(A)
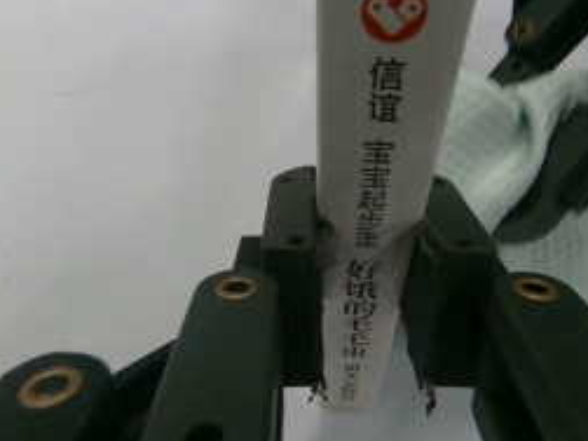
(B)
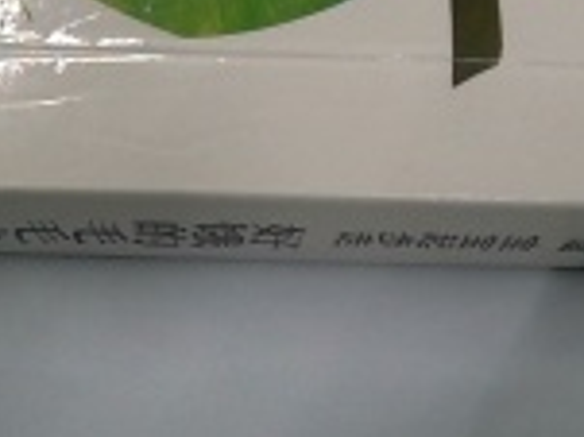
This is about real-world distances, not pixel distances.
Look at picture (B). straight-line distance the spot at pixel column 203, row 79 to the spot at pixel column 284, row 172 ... 1.4 centimetres
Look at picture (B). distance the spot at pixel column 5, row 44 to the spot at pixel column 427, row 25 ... 4.7 centimetres
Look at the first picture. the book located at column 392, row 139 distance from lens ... 7.6 centimetres
